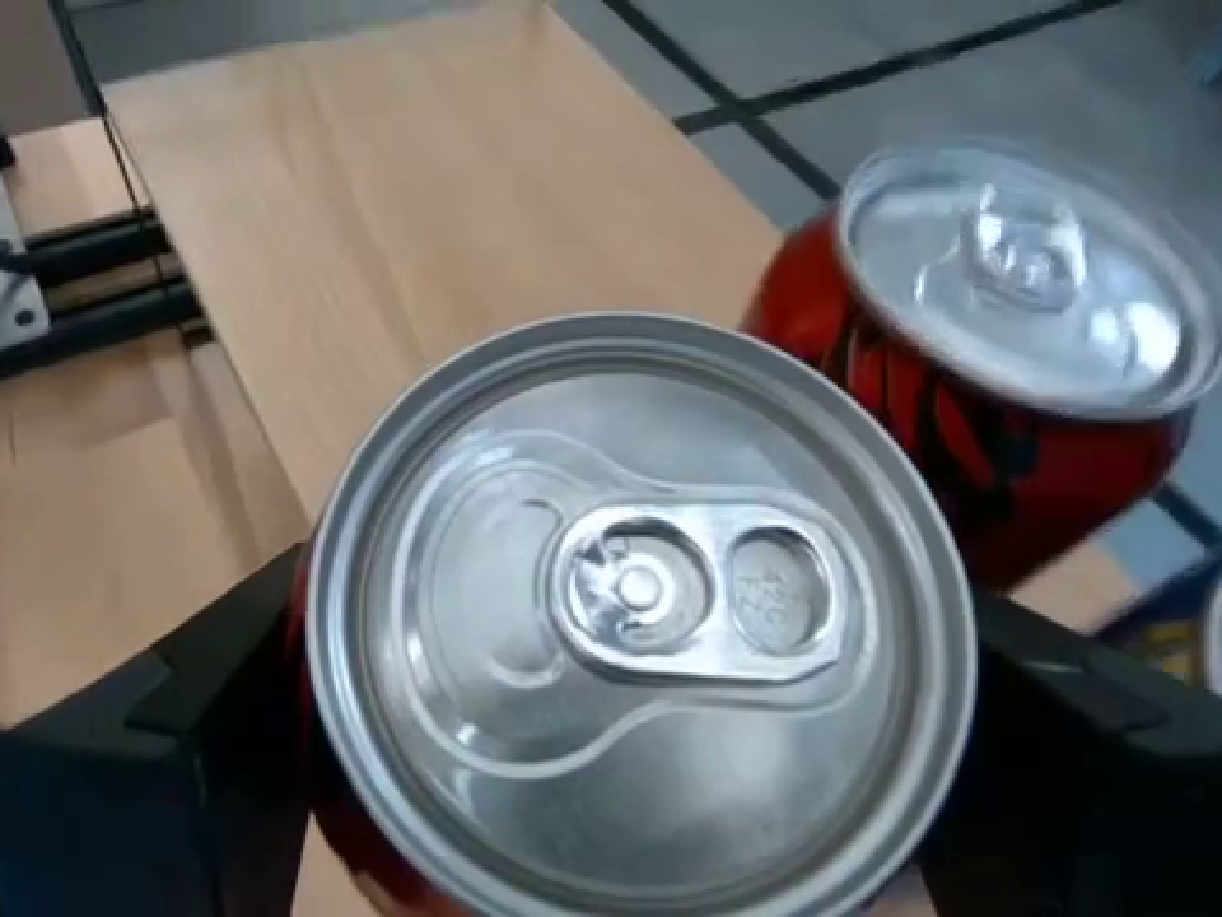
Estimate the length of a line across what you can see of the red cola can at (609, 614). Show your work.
Physical span ≈ 6.3 cm
Endpoints: (293, 617), (971, 611)
Apparent span = sqrt((971 - 293)^2 + (617 - 611)^2) = 678 px
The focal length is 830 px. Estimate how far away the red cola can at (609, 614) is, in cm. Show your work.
Depth = focal length * physical span / apparent span = 830 * 6.3 / 678 = 7.7 cm
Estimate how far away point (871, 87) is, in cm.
213.3
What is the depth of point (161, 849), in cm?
6.3
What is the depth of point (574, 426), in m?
0.084
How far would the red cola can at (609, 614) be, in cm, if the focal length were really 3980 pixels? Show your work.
Depth = focal length * physical span / apparent span = 3980 * 6.3 / 678 = 37.0 cm
